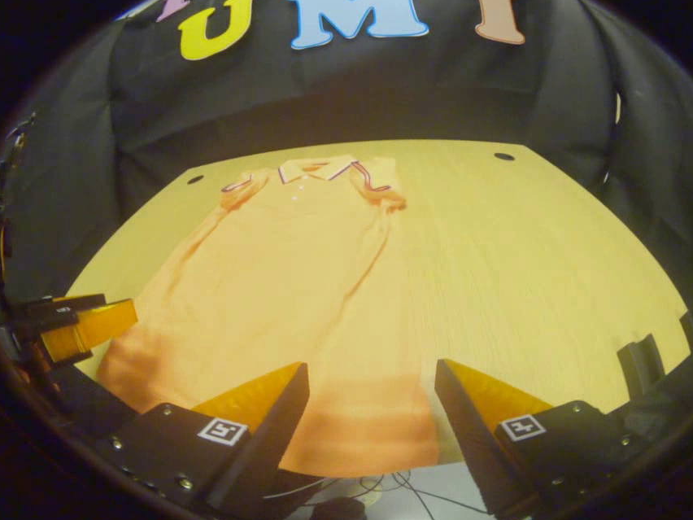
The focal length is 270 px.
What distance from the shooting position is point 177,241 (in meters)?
0.381

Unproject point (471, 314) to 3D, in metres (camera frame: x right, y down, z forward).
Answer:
(0.115, 0.058, 0.218)

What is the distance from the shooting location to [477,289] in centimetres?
23.8

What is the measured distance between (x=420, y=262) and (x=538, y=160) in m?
0.544

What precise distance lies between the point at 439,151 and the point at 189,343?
645 mm

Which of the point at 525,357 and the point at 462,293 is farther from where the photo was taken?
the point at 462,293

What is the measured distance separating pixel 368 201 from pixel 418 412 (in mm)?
329

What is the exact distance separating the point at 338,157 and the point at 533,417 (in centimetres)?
58.9

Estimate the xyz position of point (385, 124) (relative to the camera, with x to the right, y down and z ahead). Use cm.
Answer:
(9.9, -41.5, 61.3)

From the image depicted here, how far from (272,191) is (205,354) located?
351 mm

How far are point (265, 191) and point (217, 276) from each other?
0.794 ft

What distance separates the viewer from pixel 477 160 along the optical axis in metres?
0.499

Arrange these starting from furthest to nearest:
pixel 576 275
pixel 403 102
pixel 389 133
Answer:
pixel 389 133
pixel 403 102
pixel 576 275

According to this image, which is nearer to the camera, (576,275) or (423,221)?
(576,275)

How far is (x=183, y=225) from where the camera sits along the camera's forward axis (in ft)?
1.391

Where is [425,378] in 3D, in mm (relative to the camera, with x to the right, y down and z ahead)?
(60, 106, 178)

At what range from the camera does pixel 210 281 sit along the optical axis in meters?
0.286

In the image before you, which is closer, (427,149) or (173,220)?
(173,220)

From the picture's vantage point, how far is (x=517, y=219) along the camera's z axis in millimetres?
319

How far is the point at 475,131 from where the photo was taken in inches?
23.17

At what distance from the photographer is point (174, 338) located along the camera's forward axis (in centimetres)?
22.5

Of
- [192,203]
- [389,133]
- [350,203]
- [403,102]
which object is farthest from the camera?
[389,133]

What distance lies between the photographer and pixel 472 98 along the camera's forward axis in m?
0.506
